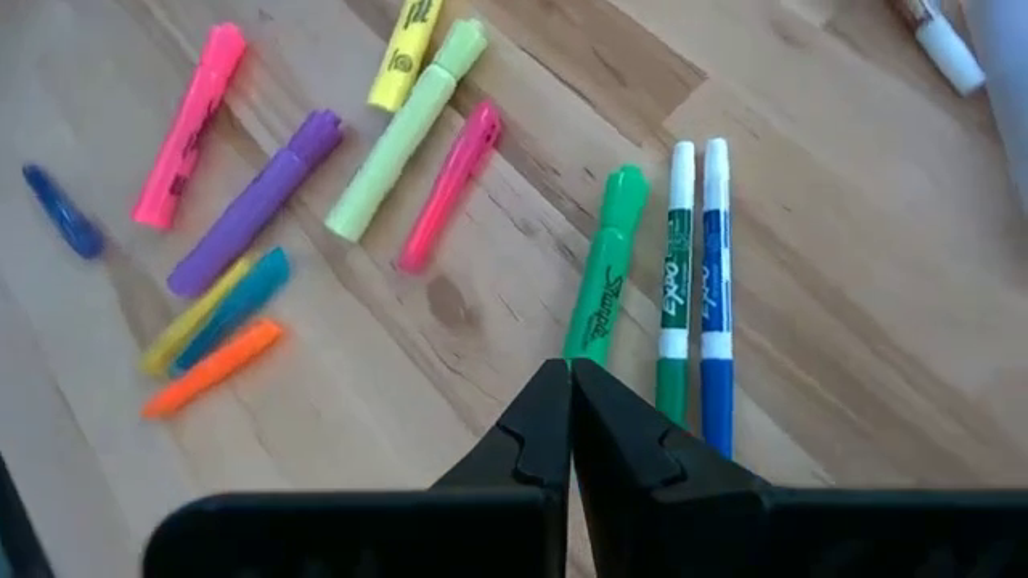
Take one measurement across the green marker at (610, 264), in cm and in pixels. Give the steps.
Physical size ≈ 1.5 cm
Endpoints: (589, 259), (626, 269)
Size in pixels = √((626 - 589)² + (269 - 259)²) = 38 px
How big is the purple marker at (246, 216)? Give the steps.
Physical size ≈ 12.0 cm
Endpoints: (178, 294), (335, 116)
Size in pixels = √((335 - 178)² + (294 - 116)²) = 237 px
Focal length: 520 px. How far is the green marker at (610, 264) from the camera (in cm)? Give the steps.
Distance from the camera = focal length · physical size / size in pixels = 520 · 1.5 / 38 = 20.5 cm
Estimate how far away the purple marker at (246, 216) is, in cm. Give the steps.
Distance from the camera = focal length · physical size / size in pixels = 520 · 12.0 / 237 = 26.3 cm
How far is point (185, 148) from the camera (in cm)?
28.1
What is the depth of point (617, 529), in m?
0.070
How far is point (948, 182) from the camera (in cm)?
19.3
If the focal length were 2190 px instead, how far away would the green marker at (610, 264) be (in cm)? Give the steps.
Distance from the camera = focal length · physical size / size in pixels = 2190 · 1.5 / 38 = 86.4 cm
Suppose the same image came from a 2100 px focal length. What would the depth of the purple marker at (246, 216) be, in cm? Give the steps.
Distance from the camera = focal length · physical size / size in pixels = 2100 · 12.0 / 237 = 106.3 cm
